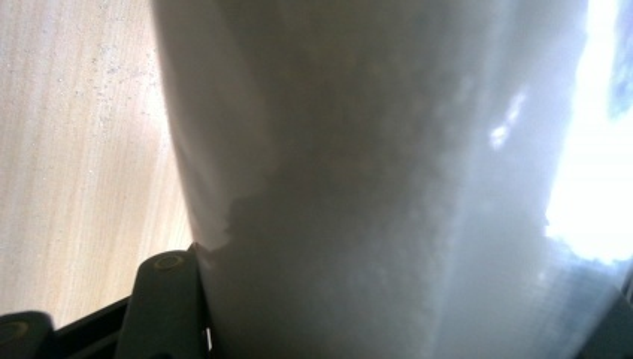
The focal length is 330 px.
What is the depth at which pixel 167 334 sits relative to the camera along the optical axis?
0.053m

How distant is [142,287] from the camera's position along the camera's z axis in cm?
6.3

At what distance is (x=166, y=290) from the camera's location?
63 mm
